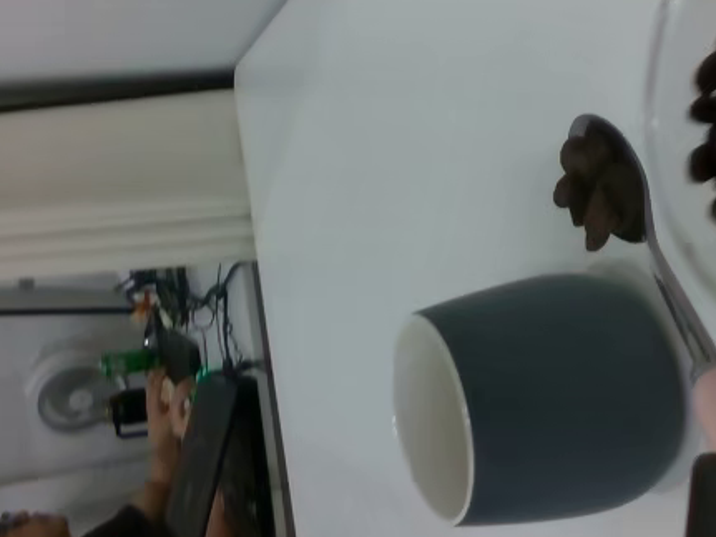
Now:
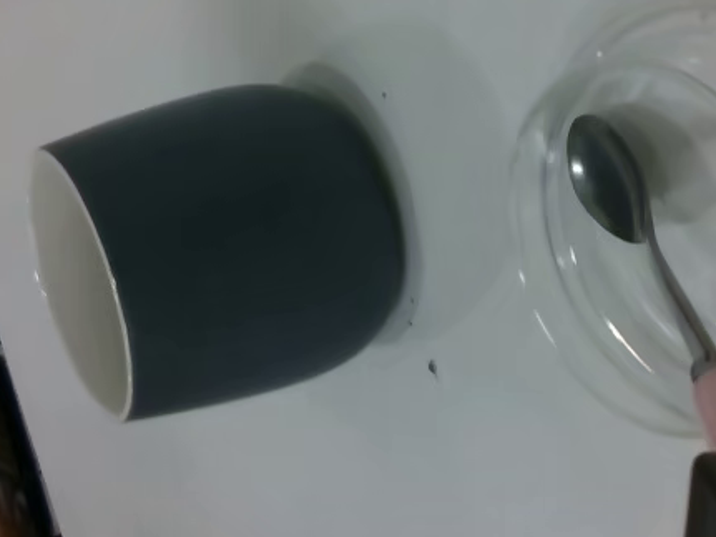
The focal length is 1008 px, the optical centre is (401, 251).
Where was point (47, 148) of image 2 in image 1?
[423, 314]
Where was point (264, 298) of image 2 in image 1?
[574, 454]
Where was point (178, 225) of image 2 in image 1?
[520, 392]
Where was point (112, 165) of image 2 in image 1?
[475, 338]
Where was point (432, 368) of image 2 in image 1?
hidden
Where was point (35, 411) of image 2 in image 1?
[296, 445]
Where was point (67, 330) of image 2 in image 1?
[408, 439]
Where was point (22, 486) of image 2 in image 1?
[255, 497]
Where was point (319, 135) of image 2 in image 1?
[628, 326]
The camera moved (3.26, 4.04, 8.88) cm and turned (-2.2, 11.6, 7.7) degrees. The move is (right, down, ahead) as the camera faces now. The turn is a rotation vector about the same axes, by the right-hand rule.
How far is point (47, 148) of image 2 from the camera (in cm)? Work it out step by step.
Match in image 1: (423, 314)
Lens distortion: small
Without the rotation = (423, 314) rotated by (2.2, -11.6, -7.7) degrees = (223, 286)
Shift in x = 223 - 47 = 176 px
Pixels from centre = 223 - 401 = -178 px
Depth = (focal length * move right - pixels from centre * move ahead) / shift = (1008 * 3.26 - (-178) * 8.88) / 176 = (3286.08 - (-1580.64)) / 176 = 4866.72 / 176 = 27.7 cm
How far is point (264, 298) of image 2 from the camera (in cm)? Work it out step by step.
Match in image 1: (574, 454)
Lens distortion: small
Without the rotation = (574, 454) rotated by (2.2, -11.6, -7.7) degrees = (391, 400)
Shift in x = 391 - 264 = 127 px
Pixels from centre = 391 - 401 = -10 px
Depth = (focal length * move right - pixels from centre * move ahead) / shift = (1008 * 3.26 - (-10) * 8.88) / 127 = (3286.08 - (-88.8)) / 127 = 3374.88 / 127 = 26.6 cm
